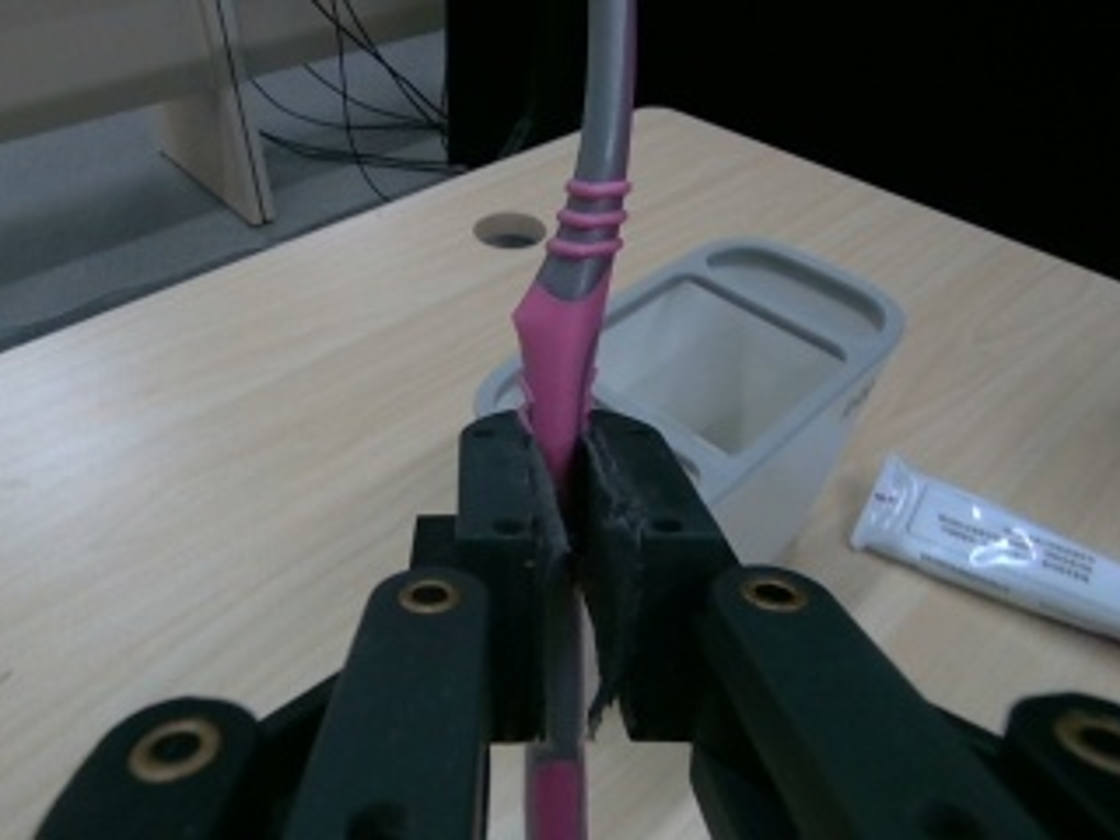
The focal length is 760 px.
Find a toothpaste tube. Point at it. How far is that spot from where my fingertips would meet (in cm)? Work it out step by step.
Where the fingertips would meet: at (558, 470), depth ~ 11.4 cm
Toothpaste tube: at (964, 540), depth ~ 30.6 cm
Ahead = object depth - fingertip depth = 30.6 - 11.4 = 19.2 cm
Right of the fingertips ~ 18.1 cm
Down from the fingertips ~ 4.1 cm
Straight-line distance = sqrt(ahead**2 + right**2 + down**2) = sqrt(19.2**2 + 18.1**2 + 4.1**2) = 26.7 cm
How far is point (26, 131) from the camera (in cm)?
136.9
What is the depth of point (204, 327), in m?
0.435
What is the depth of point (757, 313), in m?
0.265
